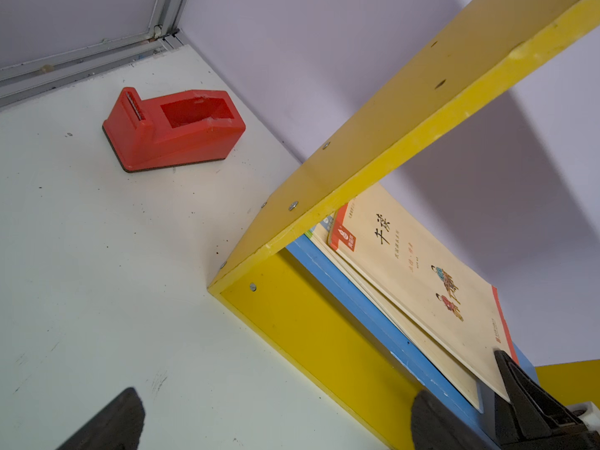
### in this photo, which way does the red tape dispenser at column 184, row 127 have to slide to end up at the cream book at column 387, row 246: right or left?
right

### If the red tape dispenser at column 184, row 127 is your reference, is the cream book at column 387, row 246 up or down in this image?
down

